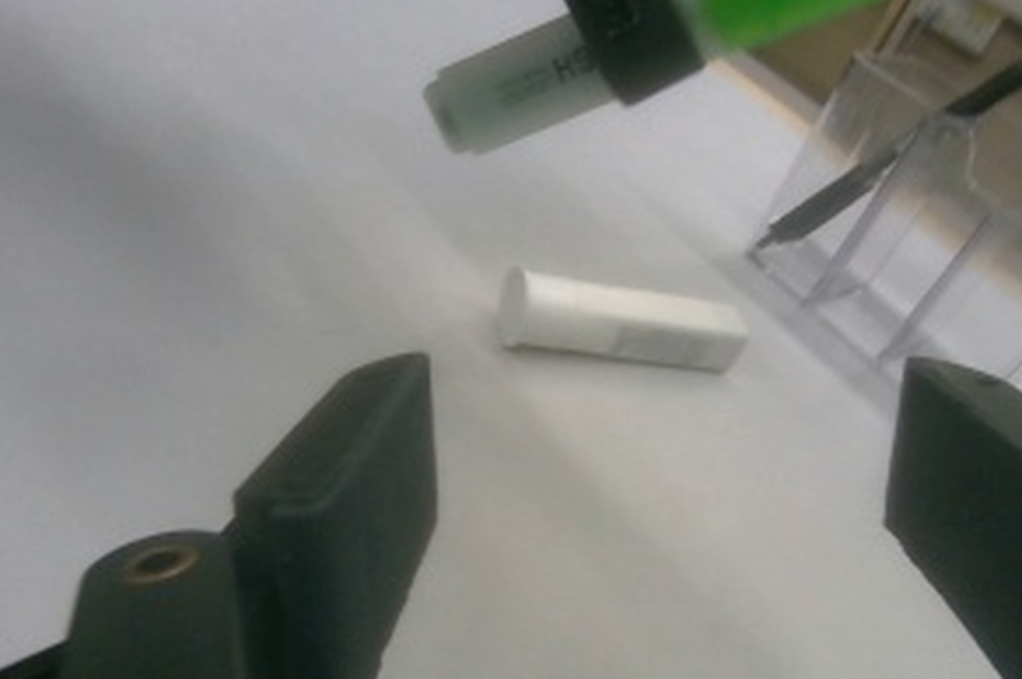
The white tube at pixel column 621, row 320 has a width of twenty-five millimetres.
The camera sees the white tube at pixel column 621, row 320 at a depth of two hundred fifty-eight millimetres.
